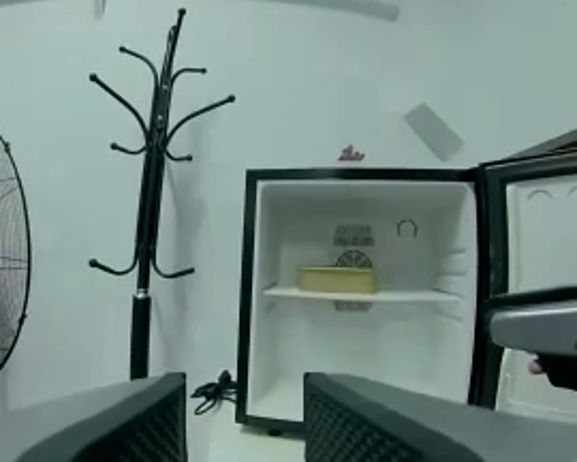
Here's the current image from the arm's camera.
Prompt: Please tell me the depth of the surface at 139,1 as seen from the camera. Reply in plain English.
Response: It's 102.7 cm away.

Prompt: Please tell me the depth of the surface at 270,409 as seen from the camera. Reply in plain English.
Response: It's 53.4 cm away.

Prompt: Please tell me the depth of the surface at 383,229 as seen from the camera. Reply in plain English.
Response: It's 73.3 cm away.

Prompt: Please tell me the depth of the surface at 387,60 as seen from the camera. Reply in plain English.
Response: It's 119.9 cm away.

